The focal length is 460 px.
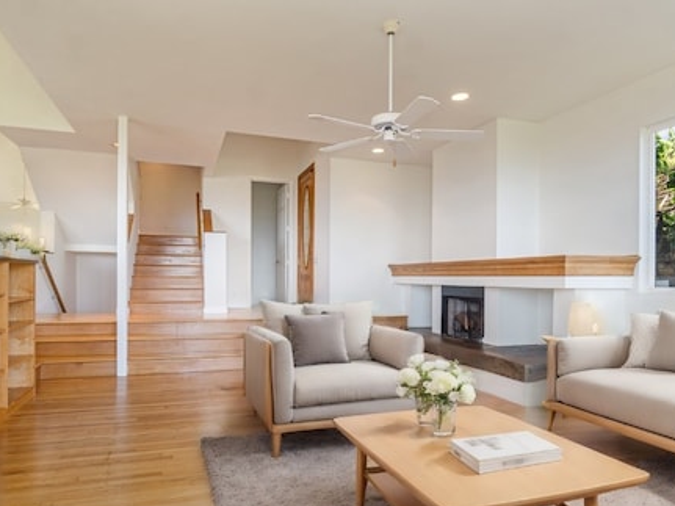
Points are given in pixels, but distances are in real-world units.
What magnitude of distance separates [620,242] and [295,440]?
3.32m

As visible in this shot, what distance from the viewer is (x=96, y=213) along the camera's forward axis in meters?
6.82

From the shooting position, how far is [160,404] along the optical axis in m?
3.69

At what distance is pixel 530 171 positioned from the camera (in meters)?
5.08

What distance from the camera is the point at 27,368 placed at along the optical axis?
3.84 meters

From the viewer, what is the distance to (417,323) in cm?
673

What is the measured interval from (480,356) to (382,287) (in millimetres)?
2570

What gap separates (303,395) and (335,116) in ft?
9.90

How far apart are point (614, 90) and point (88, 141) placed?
5609mm

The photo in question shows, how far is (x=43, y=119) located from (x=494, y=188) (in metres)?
4.87

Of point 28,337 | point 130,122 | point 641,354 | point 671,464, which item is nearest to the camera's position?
point 671,464

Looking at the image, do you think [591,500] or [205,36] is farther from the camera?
[205,36]

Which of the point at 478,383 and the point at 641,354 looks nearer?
the point at 641,354

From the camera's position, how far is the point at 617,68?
3.88m

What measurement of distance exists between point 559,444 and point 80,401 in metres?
3.60

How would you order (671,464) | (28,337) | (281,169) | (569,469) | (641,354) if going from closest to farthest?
(569,469) < (671,464) < (641,354) < (28,337) < (281,169)

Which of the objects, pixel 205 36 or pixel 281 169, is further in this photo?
pixel 281 169

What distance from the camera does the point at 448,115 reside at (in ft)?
15.9

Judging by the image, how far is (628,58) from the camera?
147 inches

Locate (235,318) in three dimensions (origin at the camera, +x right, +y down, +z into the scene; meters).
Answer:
(-1.24, 0.81, 5.55)

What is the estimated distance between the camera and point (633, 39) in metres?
3.44

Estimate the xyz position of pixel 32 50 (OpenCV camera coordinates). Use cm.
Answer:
(-226, -148, 345)

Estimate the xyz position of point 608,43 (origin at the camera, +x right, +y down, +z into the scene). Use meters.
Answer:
(1.92, -1.48, 3.48)
